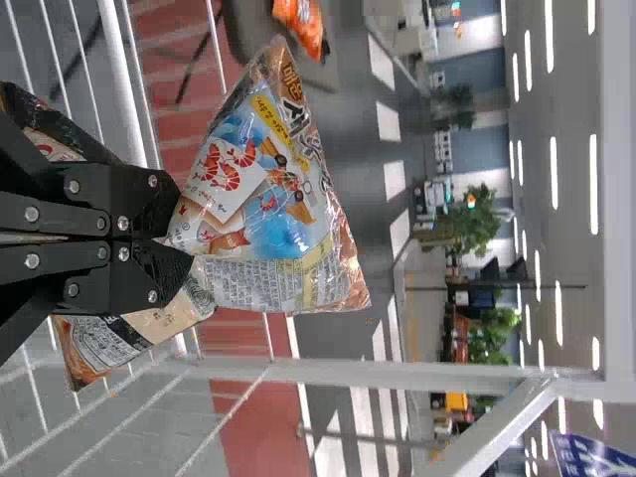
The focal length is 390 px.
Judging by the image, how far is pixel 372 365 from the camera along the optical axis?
1.039 ft

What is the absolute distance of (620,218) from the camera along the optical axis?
226 mm

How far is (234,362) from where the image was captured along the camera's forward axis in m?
0.355

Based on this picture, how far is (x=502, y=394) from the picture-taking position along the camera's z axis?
279 millimetres

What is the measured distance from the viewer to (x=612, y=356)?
0.249m

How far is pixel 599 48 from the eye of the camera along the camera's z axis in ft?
0.700

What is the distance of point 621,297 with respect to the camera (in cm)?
23.8

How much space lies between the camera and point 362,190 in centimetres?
442.8

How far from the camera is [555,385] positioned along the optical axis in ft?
0.862

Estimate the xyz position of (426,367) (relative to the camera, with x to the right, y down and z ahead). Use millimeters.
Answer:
(81, 102, 304)

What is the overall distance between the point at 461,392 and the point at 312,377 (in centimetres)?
11.6

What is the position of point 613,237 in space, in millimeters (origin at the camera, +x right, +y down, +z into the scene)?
(173, 1, 231)

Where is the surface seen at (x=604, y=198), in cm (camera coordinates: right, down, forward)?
(16.5, -2.2, 22.7)
